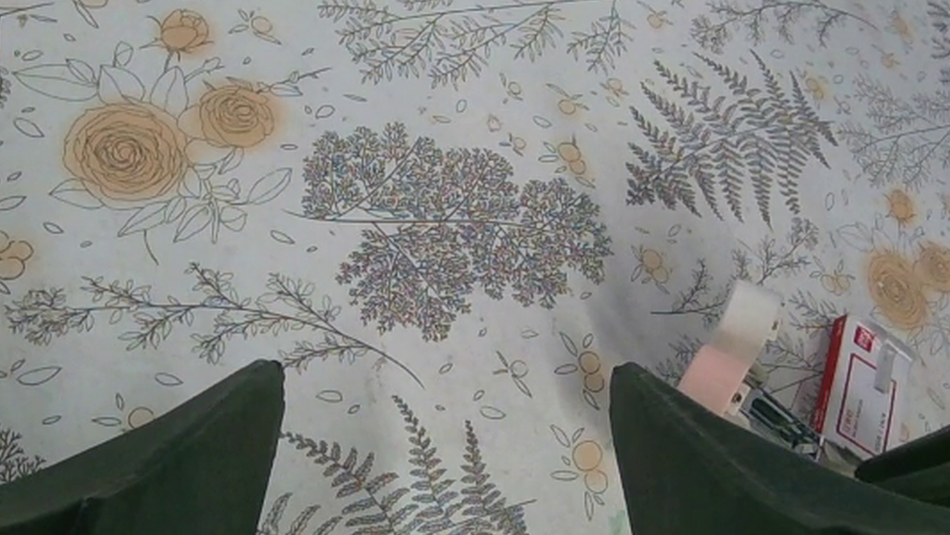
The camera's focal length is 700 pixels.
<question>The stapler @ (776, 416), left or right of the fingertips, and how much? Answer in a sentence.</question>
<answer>I need to move sideways to line up with the stapler @ (776, 416), and the move is 132 millimeters to the right.</answer>
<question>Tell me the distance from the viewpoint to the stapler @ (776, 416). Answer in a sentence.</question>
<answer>The camera depth at the stapler @ (776, 416) is 279 millimeters.</answer>
